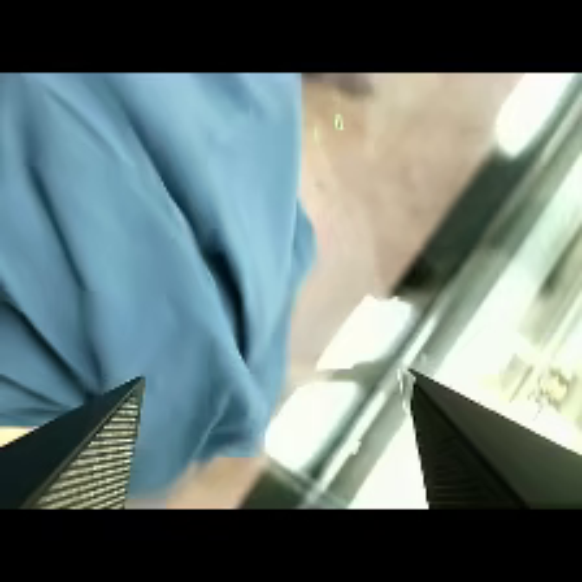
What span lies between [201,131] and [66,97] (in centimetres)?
7.4

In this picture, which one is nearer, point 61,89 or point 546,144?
point 61,89

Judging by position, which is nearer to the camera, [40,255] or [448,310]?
[40,255]

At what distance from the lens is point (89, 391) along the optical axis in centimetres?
34.6

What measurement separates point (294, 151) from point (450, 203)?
0.15 m

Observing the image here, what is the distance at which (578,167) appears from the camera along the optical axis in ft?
1.73

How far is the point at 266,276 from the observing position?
390 millimetres

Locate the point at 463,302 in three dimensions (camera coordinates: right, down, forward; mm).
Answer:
(151, 1, 491)

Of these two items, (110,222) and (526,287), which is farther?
(526,287)

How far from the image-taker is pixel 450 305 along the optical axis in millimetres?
486

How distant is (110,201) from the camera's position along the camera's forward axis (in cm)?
32.6

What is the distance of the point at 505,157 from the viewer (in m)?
0.50

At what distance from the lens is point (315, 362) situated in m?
0.43

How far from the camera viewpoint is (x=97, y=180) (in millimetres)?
319

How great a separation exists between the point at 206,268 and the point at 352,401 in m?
0.16

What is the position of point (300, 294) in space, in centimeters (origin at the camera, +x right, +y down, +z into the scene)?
(1.9, -0.4, 41.1)

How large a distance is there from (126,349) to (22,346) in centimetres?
5.4

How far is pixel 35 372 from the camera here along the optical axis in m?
0.33

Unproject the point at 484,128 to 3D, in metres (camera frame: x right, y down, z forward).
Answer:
(0.164, -0.133, 0.479)

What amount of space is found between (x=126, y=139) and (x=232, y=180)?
0.222 ft

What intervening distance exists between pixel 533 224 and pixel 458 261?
0.08 metres
